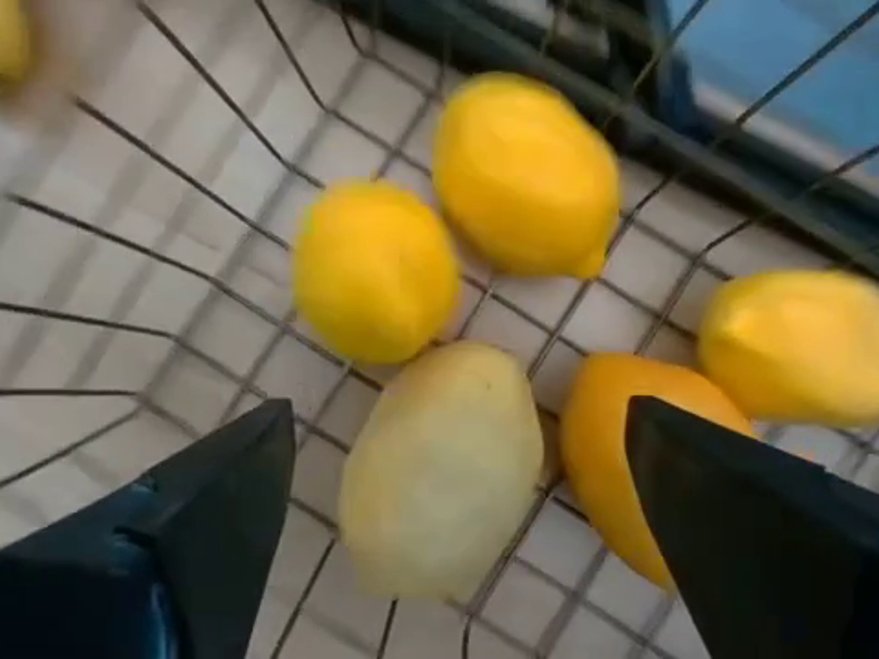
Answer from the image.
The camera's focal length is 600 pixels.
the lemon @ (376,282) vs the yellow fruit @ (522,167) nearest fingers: The lemon
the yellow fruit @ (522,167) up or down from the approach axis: Up
